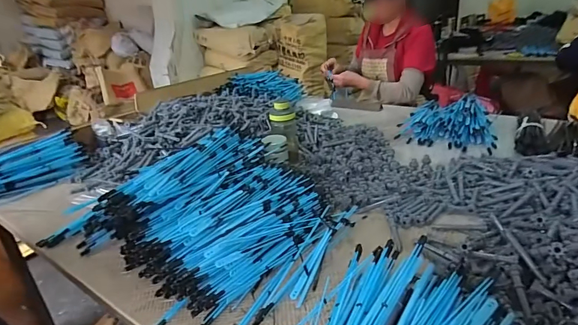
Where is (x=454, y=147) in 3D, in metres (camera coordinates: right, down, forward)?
(0.469, -0.042, 1.027)

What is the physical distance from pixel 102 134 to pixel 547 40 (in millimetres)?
2610

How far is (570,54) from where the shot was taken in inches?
66.44

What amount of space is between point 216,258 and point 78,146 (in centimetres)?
76.1

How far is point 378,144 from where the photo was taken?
1.06m

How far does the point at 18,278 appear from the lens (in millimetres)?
1134

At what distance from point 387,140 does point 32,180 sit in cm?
102.1

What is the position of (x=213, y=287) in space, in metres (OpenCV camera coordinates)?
(-0.115, 0.189, 0.548)

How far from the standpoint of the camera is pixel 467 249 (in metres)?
0.58

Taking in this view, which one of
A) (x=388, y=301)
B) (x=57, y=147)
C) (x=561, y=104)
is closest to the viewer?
(x=388, y=301)

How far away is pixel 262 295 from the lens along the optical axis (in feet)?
1.84

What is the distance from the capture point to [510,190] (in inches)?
29.12

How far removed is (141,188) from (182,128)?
41.5cm

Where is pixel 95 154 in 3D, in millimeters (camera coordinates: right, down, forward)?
(-612, -26, 1137)

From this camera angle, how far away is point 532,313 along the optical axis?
1.583 ft

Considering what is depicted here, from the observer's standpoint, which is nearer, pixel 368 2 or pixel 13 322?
pixel 13 322

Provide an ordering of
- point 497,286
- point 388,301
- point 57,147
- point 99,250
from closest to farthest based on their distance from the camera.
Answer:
point 388,301, point 497,286, point 99,250, point 57,147

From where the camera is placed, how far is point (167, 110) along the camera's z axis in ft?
3.75

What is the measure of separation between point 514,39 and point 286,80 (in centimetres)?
175.9

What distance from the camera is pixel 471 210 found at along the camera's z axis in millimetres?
710

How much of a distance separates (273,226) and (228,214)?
0.08 meters

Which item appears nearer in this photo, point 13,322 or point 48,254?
point 48,254

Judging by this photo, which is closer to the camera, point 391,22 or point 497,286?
point 497,286
